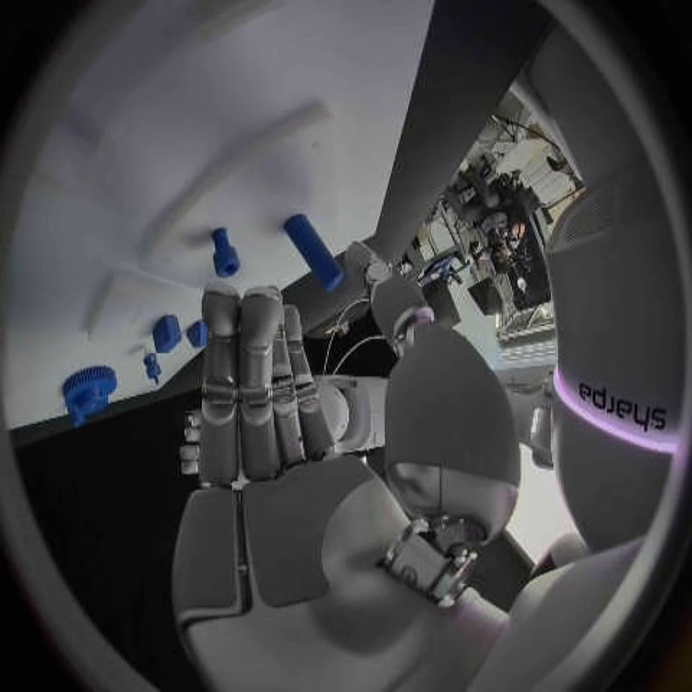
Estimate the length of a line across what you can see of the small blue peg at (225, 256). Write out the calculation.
Actual size ≈ 2.3 cm
Endpoints: (221, 228), (228, 277)
Size in the image = √((228 − 221)² + (277 − 228)²) = 49 px
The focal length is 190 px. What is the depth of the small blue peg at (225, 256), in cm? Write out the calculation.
Depth = focal length × actual size / size in the image = 190 × 2.3 / 49 = 8.9 cm
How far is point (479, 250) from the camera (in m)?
1.866
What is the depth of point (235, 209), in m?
0.085
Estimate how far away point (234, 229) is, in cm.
9.6
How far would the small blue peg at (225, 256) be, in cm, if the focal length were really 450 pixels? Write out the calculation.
Depth = focal length × actual size / size in the image = 450 × 2.3 / 49 = 21.1 cm
